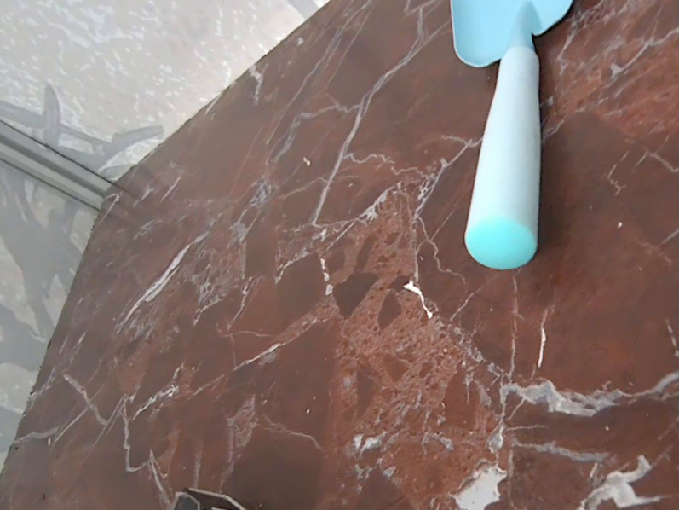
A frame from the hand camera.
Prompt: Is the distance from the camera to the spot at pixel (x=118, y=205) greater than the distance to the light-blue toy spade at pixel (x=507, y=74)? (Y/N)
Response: Y

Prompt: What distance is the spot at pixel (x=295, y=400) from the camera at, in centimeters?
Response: I'd say 29.2 centimeters.

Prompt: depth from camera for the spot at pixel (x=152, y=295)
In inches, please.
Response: Roughly 19.7 inches from the viewpoint.

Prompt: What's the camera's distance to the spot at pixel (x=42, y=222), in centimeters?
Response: It's 78.0 centimeters away.

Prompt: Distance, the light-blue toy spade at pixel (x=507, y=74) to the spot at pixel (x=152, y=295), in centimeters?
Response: Straight line: 34.8 centimeters.

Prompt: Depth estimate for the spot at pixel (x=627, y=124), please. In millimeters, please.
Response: 204 millimeters, roughly.

